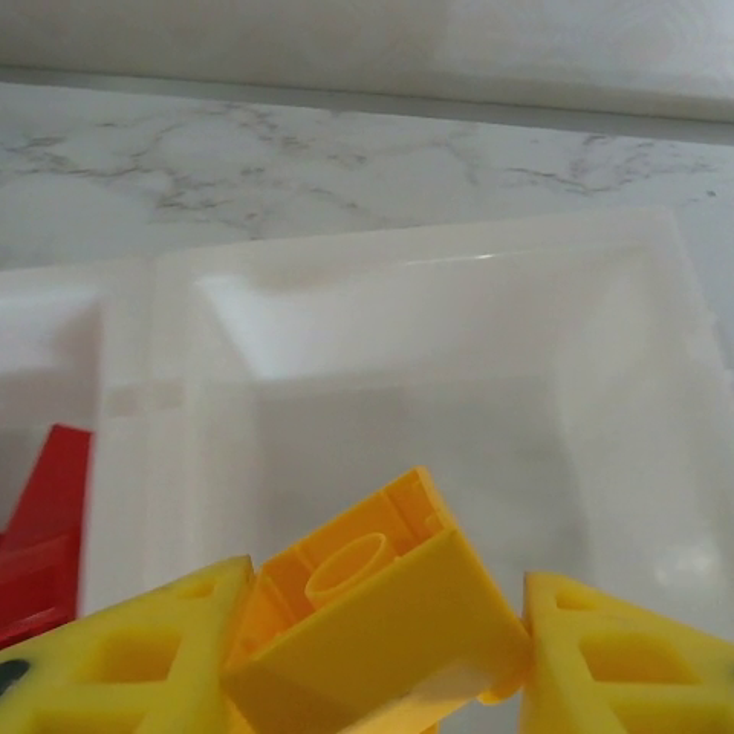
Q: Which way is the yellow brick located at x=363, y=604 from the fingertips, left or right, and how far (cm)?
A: 0.3 centimeters left
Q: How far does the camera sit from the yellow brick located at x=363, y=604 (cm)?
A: Roughly 6.6 centimeters
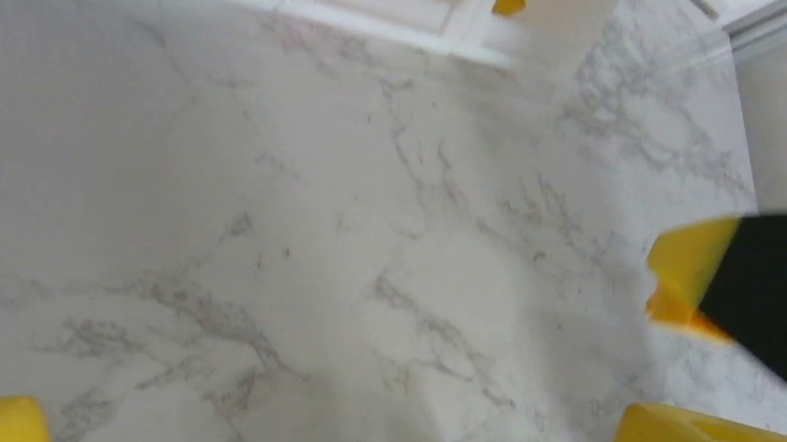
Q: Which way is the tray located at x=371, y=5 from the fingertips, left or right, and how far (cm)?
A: 1.9 centimeters right
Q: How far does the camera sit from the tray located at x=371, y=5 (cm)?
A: Roughly 28.6 centimeters
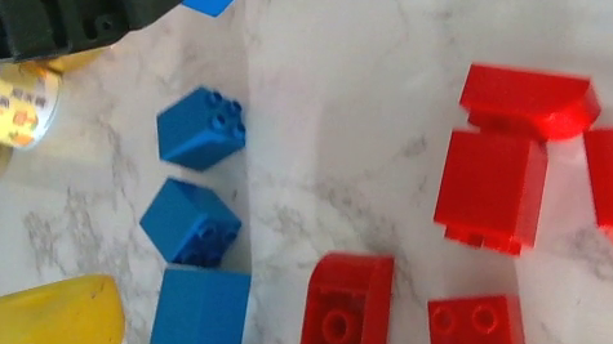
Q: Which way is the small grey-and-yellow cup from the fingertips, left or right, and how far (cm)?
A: 29.4 centimeters left
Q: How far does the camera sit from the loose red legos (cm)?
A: Roughly 18.7 centimeters
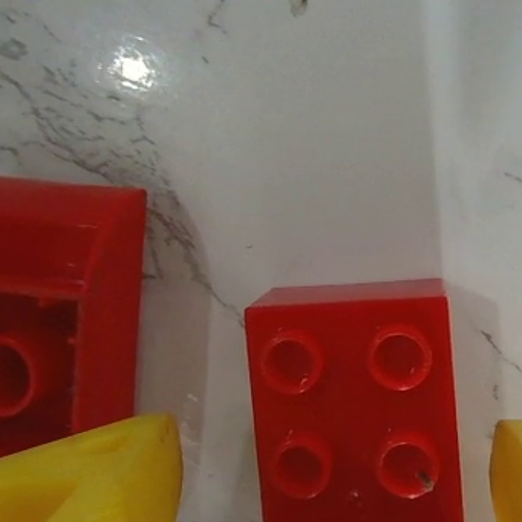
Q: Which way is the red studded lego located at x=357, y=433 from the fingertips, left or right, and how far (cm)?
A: 0.3 centimeters right
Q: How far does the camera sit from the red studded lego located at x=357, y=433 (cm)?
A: Roughly 8.9 centimeters
